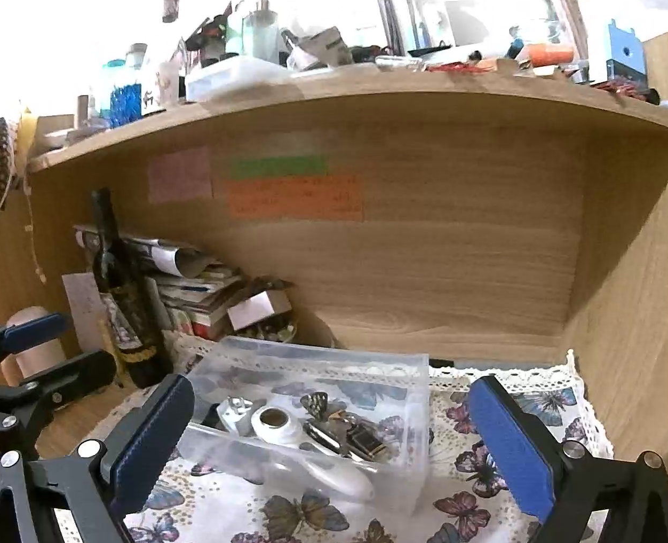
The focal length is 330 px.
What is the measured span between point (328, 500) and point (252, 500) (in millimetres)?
72

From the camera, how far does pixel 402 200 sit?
0.423 m

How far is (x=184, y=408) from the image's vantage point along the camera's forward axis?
96mm

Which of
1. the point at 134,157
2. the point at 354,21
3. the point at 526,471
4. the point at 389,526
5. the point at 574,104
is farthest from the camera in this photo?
the point at 134,157

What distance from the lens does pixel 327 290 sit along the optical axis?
0.495 metres

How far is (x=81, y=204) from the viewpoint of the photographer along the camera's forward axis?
1.427 feet

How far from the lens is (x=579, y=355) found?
339 millimetres

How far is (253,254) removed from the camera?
50.8 cm

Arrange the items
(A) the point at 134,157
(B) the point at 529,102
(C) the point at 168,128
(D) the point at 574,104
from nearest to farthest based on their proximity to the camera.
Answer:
(D) the point at 574,104, (B) the point at 529,102, (C) the point at 168,128, (A) the point at 134,157

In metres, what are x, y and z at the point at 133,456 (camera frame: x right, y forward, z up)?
(-0.051, 0.063, -0.046)

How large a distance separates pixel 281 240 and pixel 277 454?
1.043ft

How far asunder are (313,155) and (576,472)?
1.443 feet

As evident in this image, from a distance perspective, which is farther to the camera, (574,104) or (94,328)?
(94,328)

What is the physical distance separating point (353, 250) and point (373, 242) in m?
0.030

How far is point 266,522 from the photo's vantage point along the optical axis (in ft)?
0.744

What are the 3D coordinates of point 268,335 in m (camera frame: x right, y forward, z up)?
(-0.093, 0.453, -0.090)

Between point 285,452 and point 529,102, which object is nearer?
point 529,102

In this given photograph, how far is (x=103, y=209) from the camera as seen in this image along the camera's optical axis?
0.344m

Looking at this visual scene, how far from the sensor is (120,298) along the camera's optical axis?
0.363 meters

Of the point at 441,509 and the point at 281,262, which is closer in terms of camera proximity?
the point at 441,509

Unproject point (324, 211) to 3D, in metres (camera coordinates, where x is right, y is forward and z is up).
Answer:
(-0.014, 0.457, 0.084)

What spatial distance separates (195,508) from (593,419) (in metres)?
0.426

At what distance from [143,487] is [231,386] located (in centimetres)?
37.7
